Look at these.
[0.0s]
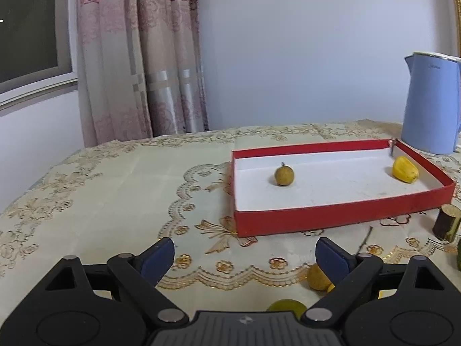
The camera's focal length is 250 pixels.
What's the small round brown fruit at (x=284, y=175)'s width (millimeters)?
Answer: 30mm.
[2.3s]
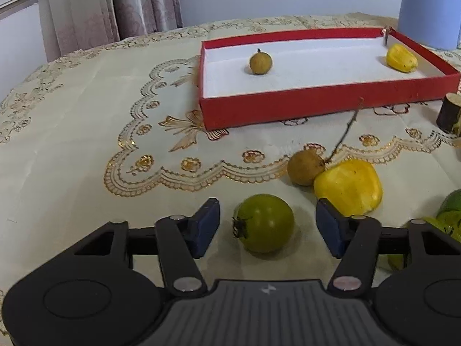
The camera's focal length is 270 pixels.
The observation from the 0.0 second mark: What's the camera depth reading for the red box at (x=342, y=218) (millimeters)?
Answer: 270mm.
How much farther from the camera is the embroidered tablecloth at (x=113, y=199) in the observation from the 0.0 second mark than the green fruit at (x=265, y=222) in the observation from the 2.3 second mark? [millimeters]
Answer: 240mm.
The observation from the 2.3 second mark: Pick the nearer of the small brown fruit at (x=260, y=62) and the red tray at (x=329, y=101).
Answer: The red tray.
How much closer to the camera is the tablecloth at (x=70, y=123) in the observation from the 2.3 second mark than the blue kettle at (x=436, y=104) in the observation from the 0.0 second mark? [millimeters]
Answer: 144mm.
